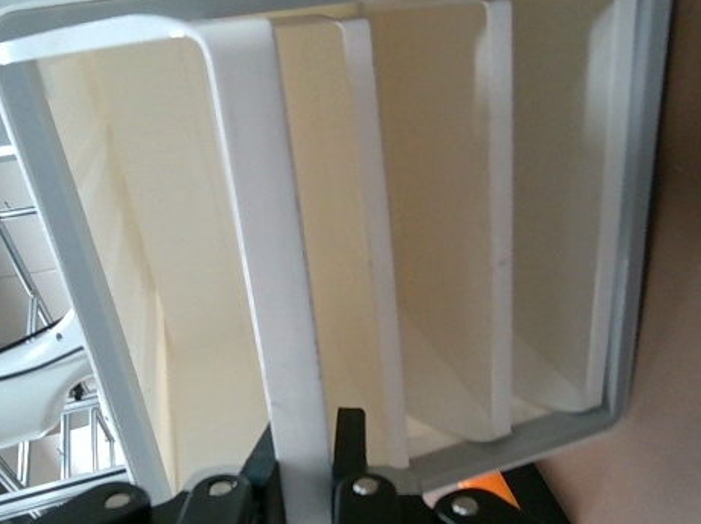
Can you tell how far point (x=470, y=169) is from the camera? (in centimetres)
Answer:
29.6 cm
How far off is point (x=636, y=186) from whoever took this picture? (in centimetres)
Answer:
30.6 cm
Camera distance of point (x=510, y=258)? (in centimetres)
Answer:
30.8 cm
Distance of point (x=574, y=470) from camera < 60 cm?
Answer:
Yes
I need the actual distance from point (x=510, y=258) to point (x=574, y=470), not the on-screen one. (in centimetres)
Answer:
23.1 cm
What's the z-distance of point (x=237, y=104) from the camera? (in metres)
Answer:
0.115 m
